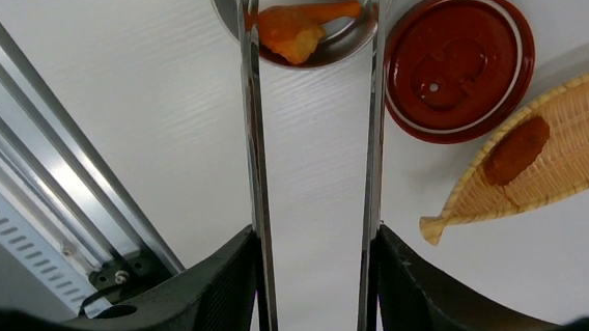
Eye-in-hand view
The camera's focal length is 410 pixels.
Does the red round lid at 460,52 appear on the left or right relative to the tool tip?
right

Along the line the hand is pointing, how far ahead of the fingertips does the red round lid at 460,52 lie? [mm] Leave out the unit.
187

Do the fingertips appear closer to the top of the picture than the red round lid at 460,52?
no

